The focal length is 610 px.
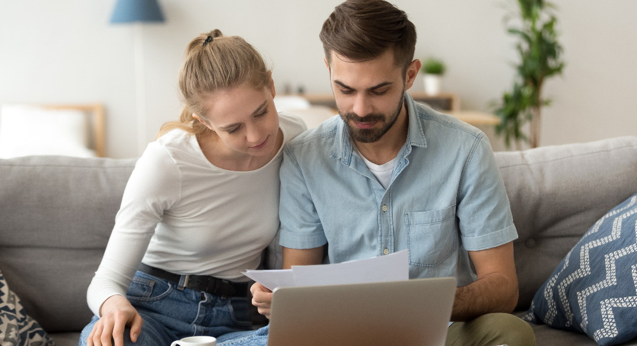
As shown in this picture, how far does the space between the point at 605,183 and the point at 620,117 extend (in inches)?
148

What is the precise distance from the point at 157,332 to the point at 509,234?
0.82m

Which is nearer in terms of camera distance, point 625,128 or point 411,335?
point 411,335

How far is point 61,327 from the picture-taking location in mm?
1643

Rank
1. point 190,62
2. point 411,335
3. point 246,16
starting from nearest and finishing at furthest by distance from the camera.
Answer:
point 411,335
point 190,62
point 246,16

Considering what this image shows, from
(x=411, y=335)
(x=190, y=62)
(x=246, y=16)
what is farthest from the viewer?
(x=246, y=16)

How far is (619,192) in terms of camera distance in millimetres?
1683

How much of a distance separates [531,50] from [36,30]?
3.49 meters

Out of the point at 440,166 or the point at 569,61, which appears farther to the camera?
the point at 569,61

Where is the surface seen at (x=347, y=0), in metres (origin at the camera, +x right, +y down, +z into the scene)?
(0.07, -0.40, 1.41)

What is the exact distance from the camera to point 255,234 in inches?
58.6

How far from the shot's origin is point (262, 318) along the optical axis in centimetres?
171

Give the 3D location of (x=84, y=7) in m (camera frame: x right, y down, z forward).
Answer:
(-1.64, -1.16, 4.30)

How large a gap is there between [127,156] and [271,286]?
3698 millimetres

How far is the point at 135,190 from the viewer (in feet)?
4.43

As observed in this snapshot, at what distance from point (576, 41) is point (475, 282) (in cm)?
410

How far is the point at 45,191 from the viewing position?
160 centimetres

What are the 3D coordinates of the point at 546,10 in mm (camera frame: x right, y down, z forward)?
(1779, -1268, 4797)

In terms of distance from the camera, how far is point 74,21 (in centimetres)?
431

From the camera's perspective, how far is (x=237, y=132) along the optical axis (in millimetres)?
1352

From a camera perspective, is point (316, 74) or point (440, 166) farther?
point (316, 74)

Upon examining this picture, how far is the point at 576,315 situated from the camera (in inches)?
58.0

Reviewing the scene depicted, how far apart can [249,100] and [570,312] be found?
929mm
